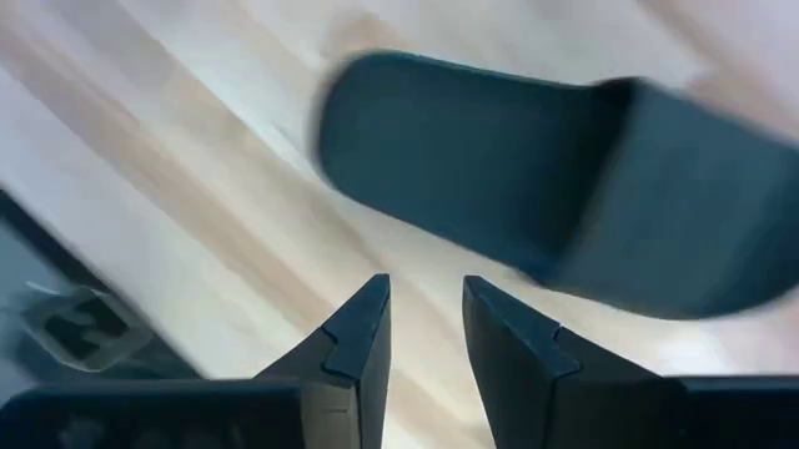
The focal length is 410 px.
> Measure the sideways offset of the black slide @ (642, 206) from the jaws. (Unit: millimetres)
104 millimetres right, approximately.
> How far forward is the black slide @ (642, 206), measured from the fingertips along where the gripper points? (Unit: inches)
Something like 3.3 inches.
